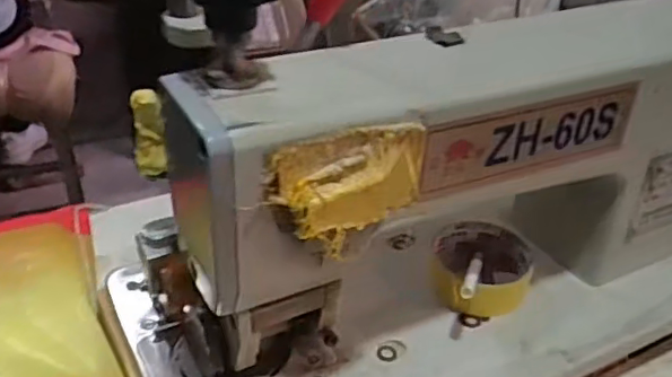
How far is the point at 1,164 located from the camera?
1.892 metres

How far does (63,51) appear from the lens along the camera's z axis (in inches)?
57.75

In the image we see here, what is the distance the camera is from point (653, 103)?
445 mm

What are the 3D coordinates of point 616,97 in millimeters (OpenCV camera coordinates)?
(181, -59, 424)

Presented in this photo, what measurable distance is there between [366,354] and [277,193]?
18.1cm

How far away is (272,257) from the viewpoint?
1.154 feet

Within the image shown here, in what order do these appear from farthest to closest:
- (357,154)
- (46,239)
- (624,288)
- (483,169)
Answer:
1. (46,239)
2. (624,288)
3. (483,169)
4. (357,154)

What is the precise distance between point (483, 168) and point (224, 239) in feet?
0.538

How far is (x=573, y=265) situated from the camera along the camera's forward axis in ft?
1.749

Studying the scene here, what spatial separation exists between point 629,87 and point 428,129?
0.519ft

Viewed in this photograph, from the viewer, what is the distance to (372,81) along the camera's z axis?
0.370 metres

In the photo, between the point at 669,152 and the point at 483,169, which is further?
the point at 669,152

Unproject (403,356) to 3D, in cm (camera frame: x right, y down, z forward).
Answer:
(4.8, 11.8, 46.1)

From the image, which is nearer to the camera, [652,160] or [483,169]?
[483,169]

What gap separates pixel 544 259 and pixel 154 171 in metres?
0.331

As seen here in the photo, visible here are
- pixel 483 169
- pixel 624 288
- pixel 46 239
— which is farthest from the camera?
pixel 46 239

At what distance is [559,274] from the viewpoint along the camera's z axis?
1.789 ft

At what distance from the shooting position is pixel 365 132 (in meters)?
0.336

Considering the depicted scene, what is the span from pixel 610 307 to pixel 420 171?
245 mm

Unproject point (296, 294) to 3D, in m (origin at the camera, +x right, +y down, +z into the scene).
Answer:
(-0.024, 0.063, 0.393)

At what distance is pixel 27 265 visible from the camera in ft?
1.815

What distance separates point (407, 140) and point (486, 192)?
0.091 m

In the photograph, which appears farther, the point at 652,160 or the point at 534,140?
the point at 652,160
